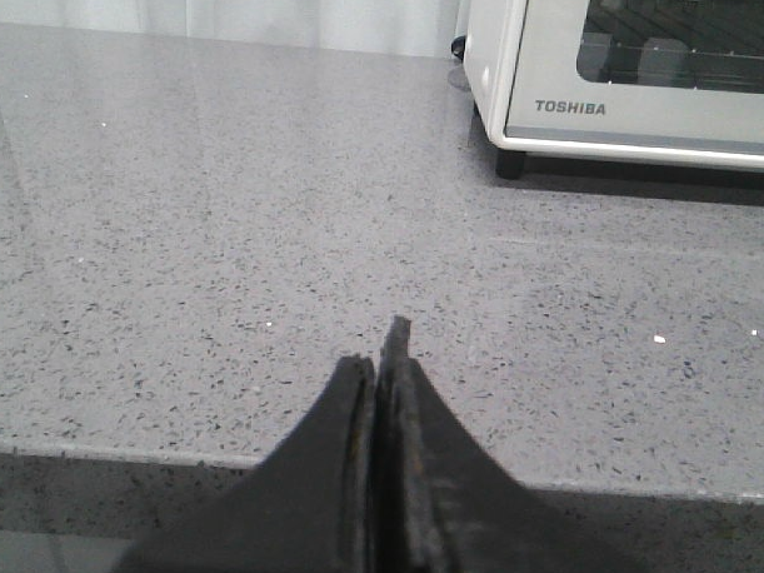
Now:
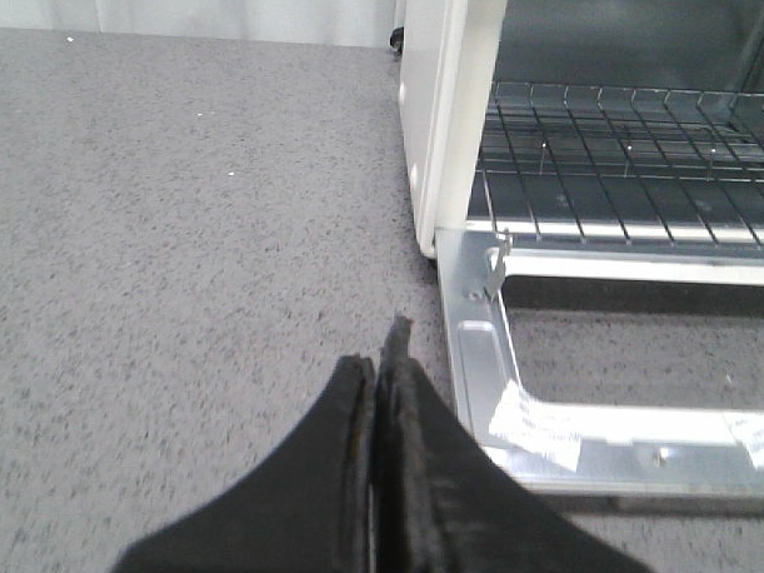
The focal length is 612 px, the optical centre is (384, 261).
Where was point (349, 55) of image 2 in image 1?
[412, 60]
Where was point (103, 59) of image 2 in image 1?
[188, 50]
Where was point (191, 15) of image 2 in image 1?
[270, 23]
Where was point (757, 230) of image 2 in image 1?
out of view
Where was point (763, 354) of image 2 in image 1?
out of view
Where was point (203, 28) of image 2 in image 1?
[279, 35]
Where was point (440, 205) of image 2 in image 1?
[513, 97]
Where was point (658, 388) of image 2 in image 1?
[742, 263]
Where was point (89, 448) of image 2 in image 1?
[169, 260]
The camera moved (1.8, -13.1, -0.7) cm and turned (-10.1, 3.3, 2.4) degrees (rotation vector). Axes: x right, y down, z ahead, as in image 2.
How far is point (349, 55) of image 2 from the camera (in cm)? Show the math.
Match in image 1: (412, 60)
Lens distortion: small
Corrected for the turn = (412, 60) rotated by (10.1, -3.3, -2.4) degrees = (366, -68)
Disparity in y = -68 - 55 = -123 px
Pixels from centre = -68 - 261 = -329 px
Depth = (focal length * move down - pixels from centre * move ahead) / disparity = (612 * (-13.1) - (-329) * (-0.7)) / (-123) = (-8017.2 - 230.3) / (-123) = -8247.5 / (-123) = 67.1 cm
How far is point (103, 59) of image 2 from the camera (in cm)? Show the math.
Match in image 1: (188, 50)
Lens distortion: small
Corrected for the turn = (188, 50) rotated by (10.1, -3.3, -2.4) degrees = (118, -76)
Disparity in y = -76 - 59 = -135 px
Pixels from centre = -76 - 261 = -337 px
Depth = (focal length * move down - pixels from centre * move ahead) / disparity = (612 * (-13.1) - (-337) * (-0.7)) / (-135) = (-8017.2 - 235.9) / (-135) = -8253.1 / (-135) = 61.1 cm
